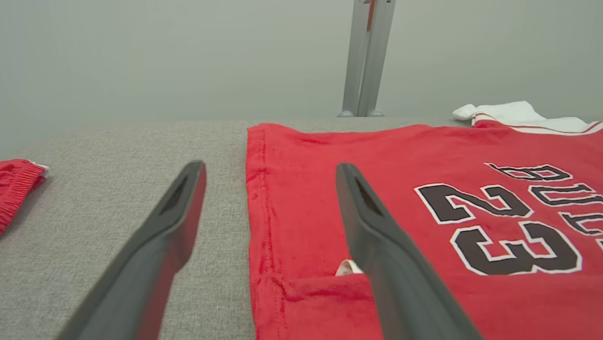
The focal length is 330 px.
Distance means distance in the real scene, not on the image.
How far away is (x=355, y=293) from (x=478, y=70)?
2.230ft

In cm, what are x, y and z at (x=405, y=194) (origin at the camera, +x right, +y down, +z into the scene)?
(8.5, 2.0, 28.1)

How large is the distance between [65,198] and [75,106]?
522 mm

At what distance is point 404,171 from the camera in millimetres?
308

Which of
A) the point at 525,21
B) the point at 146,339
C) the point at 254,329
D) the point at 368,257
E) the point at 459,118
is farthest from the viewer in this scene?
the point at 525,21

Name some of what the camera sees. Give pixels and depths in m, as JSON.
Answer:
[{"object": "metal post", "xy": [382, 22], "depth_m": 0.637}, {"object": "pale wall", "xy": [102, 26], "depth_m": 0.574}]

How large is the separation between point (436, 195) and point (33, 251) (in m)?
0.317

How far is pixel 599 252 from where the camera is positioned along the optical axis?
0.239m

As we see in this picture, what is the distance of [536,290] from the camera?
19.9 centimetres

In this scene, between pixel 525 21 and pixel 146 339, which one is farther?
pixel 525 21

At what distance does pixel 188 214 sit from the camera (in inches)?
3.26

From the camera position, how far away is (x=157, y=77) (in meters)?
0.643

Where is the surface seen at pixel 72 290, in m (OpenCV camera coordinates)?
(-0.148, 0.079, 0.193)

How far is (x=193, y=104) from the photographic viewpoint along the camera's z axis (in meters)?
0.686

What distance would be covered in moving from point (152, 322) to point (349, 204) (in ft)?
0.192

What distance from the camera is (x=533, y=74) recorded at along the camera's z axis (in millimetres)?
731

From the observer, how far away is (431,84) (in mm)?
720
